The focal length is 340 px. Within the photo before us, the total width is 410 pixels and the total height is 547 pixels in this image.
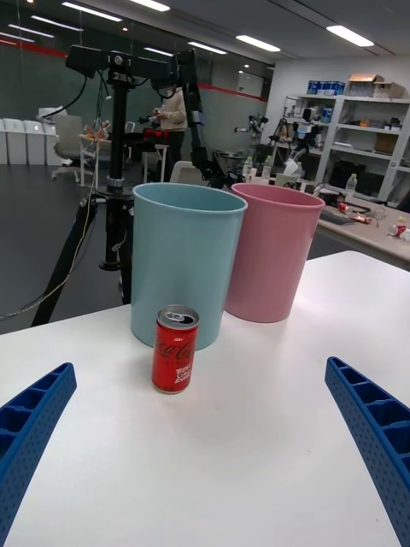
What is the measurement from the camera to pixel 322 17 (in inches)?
207.63

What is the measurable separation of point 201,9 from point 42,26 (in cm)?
276.0

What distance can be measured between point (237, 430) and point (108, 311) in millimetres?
305

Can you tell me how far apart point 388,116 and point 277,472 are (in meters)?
7.646

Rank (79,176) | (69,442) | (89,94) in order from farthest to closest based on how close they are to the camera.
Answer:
1. (89,94)
2. (79,176)
3. (69,442)

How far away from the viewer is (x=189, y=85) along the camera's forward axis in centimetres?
76.7

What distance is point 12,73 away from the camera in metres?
5.663

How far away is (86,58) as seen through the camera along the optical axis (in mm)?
720

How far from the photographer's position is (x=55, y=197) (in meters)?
4.535

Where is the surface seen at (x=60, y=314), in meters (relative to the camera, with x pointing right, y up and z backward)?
(-0.891, -0.240, -2.081)

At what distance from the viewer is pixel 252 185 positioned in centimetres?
64.5

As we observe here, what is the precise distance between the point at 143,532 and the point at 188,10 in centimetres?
736.8

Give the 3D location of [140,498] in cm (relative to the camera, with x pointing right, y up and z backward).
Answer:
(-5.7, -20.4, -30.4)

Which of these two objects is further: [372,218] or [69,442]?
[372,218]

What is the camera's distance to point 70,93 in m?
6.364

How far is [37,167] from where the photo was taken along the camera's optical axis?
622.9 cm

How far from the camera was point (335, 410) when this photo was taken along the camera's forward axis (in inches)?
17.15

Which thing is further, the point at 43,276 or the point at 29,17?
the point at 29,17

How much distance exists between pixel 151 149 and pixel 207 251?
4.625 m

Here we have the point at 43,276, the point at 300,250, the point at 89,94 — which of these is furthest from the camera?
the point at 89,94

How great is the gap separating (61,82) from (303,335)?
287.49 inches

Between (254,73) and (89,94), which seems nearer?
(89,94)

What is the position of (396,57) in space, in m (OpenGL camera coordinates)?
(3.599, 4.055, -6.190)
